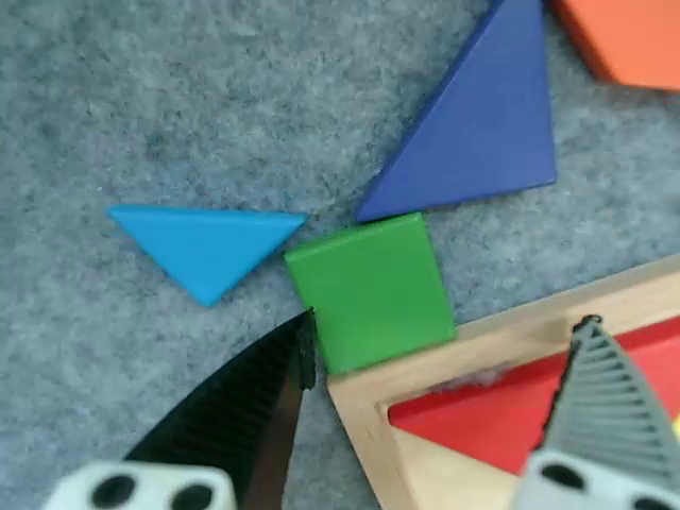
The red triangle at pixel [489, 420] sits 13.1 centimeters from the camera.
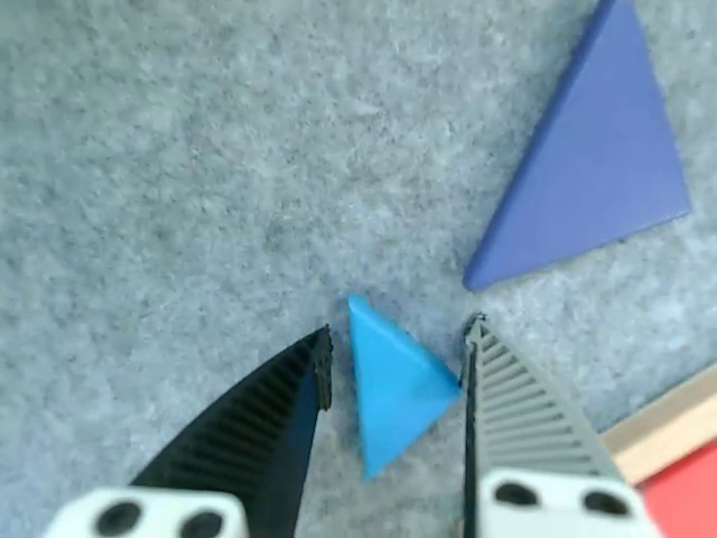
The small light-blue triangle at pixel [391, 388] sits 11.7 centimeters from the camera.
